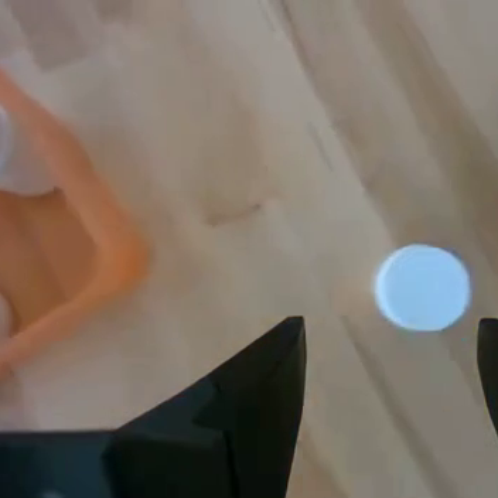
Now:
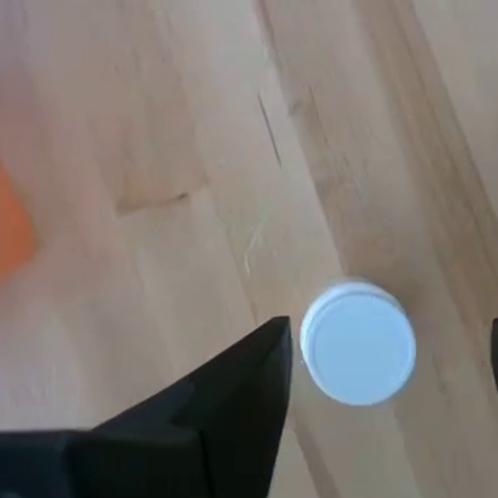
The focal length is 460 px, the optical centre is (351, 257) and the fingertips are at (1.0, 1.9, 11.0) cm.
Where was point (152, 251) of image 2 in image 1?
[238, 253]
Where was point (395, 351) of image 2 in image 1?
[452, 285]
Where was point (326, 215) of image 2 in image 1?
[374, 206]
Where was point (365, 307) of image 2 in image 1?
[425, 256]
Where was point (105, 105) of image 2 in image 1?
[188, 143]
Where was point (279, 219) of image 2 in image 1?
[336, 215]
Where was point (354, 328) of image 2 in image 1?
[418, 273]
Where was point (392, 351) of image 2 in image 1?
[450, 285]
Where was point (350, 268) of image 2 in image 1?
[400, 243]
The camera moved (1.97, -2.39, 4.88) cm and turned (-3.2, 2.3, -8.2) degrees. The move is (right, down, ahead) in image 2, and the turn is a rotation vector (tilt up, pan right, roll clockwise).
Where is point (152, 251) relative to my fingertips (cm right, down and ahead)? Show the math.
Match in image 1: (238, 253)
Lens distortion: small
Corrected for the turn = (238, 253) rotated by (3.2, -2.3, 8.2) degrees = (222, 210)
Disparity in x = 222 - 152 = 70 px
Pixels from centre = 222 - 351 = -129 px
Depth = (focal length * move right - pixels from centre * move ahead) / disparity = (460 * 1.97 - (-129) * 4.88) / 70 = (906.2 - (-629.52)) / 70 = 1535.72 / 70 = 21.9 cm
Right of the camera = (x - centre x) * depth / focal length = (152 - 351) * 21.9 / 460 = -9.5 cm
Down from the camera = (y - centre y) * depth / focal length = (251 - 257) * 21.9 / 460 = -0.3 cm
Offset = (right, down, depth) - fingertips = (-9.5, -0.3, 21.9) - (1.0, 1.9, 11.0) = (-10.5, -2.2, 10.9) cm
Between the fingers? no
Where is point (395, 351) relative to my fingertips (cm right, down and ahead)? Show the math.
Match in image 1: (452, 285)
Lens distortion: small
Corrected for the turn = (452, 285) rotated by (3.2, -2.3, 8.2) degrees = (429, 272)
Disparity in y = 272 - 351 = -79 px
Pixels from centre = 272 - 257 = 15 px
Depth = (focal length * move down - pixels from centre * move ahead) / disparity = (460 * (-2.39) - 15 * 4.88) / (-79) = (-1099.4 - 73.2) / (-79) = -1172.6 / (-79) = 14.8 cm
Right of the camera = (x - centre x) * depth / focal length = (395 - 351) * 14.8 / 460 = 1.4 cm
Down from the camera = (y - centre y) * depth / focal length = (351 - 257) * 14.8 / 460 = 3.0 cm
Offset = (right, down, depth) - fingertips = (1.4, 3.0, 14.8) - (1.0, 1.9, 11.0) = (0.4, 1.1, 3.8) cm
Between the fingers? no
